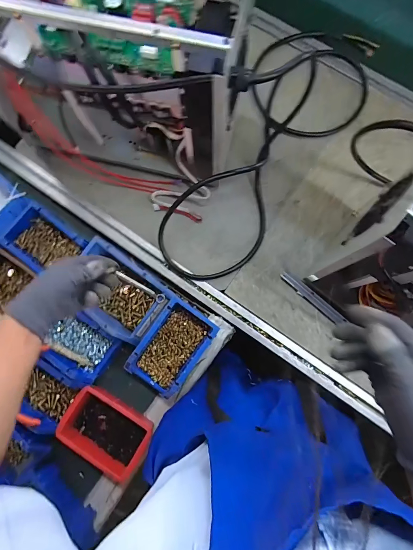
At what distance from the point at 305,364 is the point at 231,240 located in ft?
0.979

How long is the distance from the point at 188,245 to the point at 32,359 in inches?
14.75

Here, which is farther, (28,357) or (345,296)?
(345,296)

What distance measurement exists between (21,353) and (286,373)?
66.0 cm

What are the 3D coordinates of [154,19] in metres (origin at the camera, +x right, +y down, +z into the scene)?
(-0.075, -0.370, 0.425)

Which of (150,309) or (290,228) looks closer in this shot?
(150,309)

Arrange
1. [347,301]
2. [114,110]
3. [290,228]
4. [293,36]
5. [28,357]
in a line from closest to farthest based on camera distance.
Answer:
[28,357] < [114,110] < [347,301] < [290,228] < [293,36]

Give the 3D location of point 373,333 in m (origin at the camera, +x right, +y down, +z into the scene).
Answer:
(0.165, 0.058, 0.290)

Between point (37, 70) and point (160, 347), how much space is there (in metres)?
0.495

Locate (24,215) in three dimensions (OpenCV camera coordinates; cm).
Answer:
(-35.8, -11.8, 57.8)

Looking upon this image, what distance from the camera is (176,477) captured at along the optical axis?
0.875ft

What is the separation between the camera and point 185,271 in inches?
25.07

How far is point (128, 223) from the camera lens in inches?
25.85

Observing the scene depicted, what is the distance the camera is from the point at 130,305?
575 millimetres

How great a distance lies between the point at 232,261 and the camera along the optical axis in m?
0.632

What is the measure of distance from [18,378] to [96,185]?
0.467m

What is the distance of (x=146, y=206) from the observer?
658 mm

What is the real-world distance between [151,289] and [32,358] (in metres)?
0.238

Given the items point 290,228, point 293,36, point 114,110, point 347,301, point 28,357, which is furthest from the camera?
point 293,36

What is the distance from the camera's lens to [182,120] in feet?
1.739

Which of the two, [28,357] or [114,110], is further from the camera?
[114,110]

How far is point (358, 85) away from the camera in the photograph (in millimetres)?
698

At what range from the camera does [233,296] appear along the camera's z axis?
62.0 centimetres
